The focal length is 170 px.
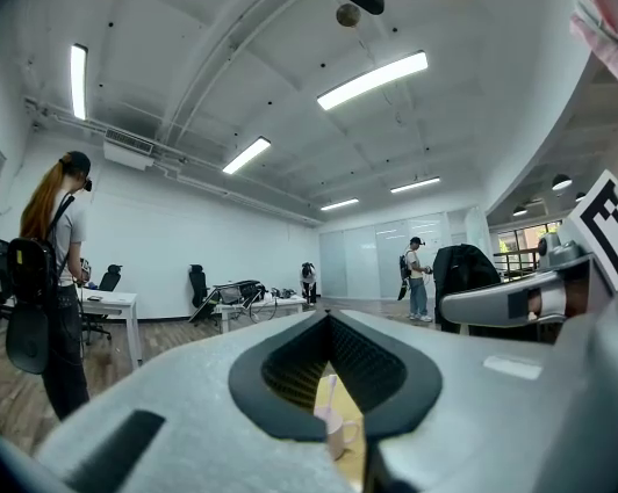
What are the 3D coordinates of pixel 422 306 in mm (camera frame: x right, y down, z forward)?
(2076, 1174, 2840)

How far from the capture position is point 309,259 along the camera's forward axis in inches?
231.09

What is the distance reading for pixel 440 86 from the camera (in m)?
1.59

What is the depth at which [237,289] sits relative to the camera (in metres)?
1.60

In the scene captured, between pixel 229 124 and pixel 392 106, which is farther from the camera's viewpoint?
pixel 229 124

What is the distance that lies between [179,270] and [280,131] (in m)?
3.29

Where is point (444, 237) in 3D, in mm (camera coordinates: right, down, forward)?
(3526, -171, 3838)

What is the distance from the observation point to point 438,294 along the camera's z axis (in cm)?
92.4

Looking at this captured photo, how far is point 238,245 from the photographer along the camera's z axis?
4.05 metres

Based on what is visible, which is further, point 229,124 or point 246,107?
point 229,124

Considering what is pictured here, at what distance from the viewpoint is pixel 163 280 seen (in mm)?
2772

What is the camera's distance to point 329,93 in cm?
133.6

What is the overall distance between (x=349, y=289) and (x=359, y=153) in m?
3.87

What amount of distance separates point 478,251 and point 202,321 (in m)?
4.02

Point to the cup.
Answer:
(338,436)

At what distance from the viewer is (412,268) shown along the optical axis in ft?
9.78

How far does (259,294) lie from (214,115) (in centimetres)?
290.3

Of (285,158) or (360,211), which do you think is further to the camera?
(360,211)
